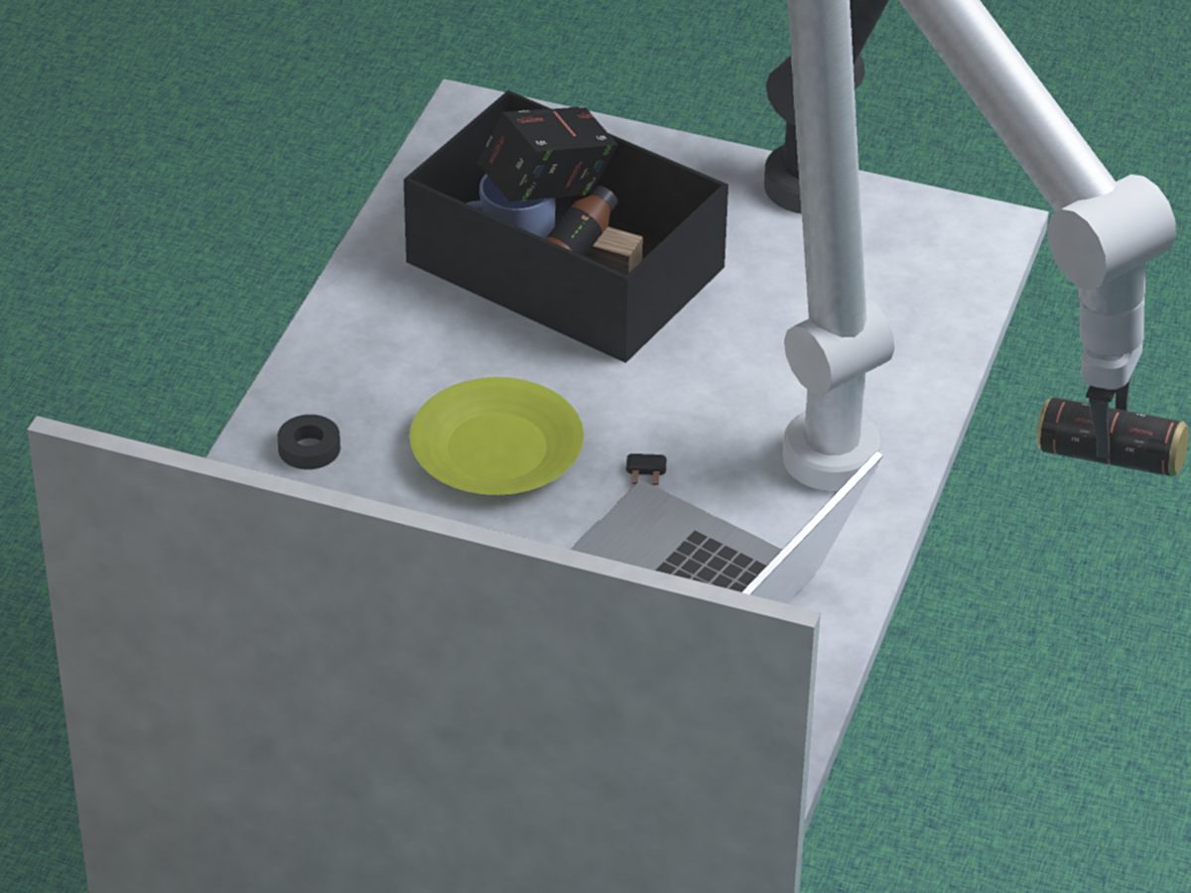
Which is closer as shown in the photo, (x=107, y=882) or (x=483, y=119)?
(x=107, y=882)

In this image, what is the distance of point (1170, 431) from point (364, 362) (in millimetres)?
990

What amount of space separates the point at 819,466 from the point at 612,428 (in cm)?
23.8

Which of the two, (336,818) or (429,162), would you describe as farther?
(429,162)

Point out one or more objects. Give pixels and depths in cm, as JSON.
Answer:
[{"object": "bottle", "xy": [585, 221], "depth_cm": 393.5}]

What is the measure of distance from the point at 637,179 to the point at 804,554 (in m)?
0.683

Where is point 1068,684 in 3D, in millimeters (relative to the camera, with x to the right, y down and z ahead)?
(635, 319, 4769)

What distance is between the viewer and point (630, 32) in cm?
584.0

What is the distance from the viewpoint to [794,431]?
376.7 cm

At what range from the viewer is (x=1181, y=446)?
3.309m

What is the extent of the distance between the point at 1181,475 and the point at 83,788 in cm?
198.6

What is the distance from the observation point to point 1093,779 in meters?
4.644

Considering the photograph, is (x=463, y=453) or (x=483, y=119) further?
(x=483, y=119)

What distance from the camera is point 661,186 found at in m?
3.994

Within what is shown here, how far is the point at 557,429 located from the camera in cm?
380.1

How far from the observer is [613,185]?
13.252 ft

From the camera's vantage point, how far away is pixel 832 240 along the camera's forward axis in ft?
11.703

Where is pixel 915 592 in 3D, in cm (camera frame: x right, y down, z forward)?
(44.1, 20.2, 489.3)
